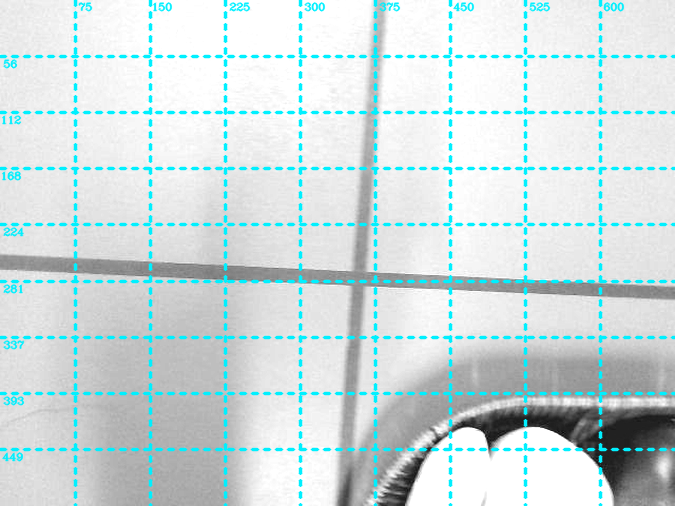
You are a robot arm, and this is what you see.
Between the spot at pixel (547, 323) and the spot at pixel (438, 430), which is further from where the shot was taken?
The spot at pixel (547, 323)
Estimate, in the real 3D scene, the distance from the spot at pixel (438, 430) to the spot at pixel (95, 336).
~9.0 inches
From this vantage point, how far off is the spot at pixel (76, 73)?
~13.3 inches
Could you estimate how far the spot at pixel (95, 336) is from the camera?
~12.7 inches
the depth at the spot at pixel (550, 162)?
~14.4 inches
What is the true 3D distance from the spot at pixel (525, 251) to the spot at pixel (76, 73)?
~13.5 inches
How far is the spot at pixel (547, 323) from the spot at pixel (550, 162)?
~4.7 inches
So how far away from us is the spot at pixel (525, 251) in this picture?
~14.0 inches
